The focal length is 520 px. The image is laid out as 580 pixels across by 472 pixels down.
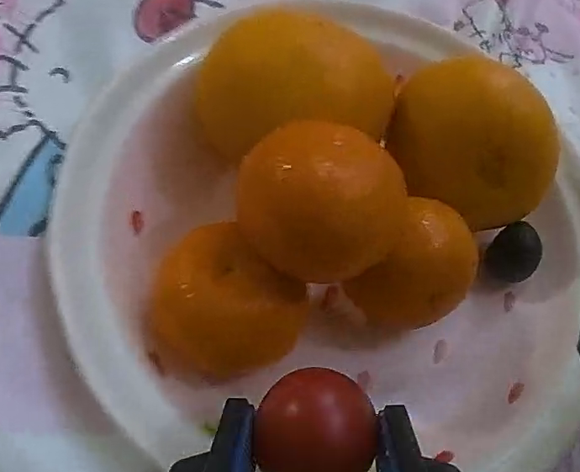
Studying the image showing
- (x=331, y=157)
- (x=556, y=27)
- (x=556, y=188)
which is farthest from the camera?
(x=556, y=27)

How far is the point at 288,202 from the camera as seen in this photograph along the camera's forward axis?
0.392ft

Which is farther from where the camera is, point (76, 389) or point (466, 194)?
point (466, 194)

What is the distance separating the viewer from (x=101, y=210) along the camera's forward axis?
154 millimetres

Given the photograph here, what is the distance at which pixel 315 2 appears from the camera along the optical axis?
19.2cm

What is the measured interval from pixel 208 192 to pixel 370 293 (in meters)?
0.066

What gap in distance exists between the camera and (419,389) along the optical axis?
0.167 metres

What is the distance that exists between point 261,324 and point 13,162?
0.098m

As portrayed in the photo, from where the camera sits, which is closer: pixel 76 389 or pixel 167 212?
pixel 76 389

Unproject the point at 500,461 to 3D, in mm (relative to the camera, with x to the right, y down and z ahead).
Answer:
(66, 70, 142)

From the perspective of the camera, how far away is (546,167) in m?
0.159

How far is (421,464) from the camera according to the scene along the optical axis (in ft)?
0.297

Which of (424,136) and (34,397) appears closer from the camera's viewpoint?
(34,397)

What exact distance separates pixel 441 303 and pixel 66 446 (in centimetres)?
11.8

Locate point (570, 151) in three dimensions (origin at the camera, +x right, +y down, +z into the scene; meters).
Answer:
(0.115, -0.038, 0.191)

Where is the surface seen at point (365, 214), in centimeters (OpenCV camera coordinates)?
(1.8, -0.5, 12.3)

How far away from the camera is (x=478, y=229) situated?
0.172 metres

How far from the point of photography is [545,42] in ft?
0.798

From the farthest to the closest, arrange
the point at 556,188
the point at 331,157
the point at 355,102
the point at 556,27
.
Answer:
the point at 556,27, the point at 556,188, the point at 355,102, the point at 331,157

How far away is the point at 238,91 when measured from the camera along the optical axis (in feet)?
0.490

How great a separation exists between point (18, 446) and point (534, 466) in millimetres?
154

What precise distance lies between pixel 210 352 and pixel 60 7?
162mm

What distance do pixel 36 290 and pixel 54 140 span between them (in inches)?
2.17
